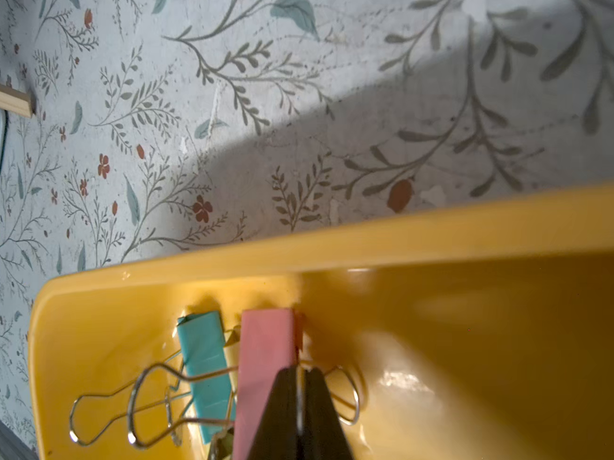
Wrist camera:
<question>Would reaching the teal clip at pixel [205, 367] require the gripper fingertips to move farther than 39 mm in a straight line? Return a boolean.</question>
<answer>True</answer>
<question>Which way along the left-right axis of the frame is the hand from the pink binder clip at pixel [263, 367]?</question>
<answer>Right.</answer>
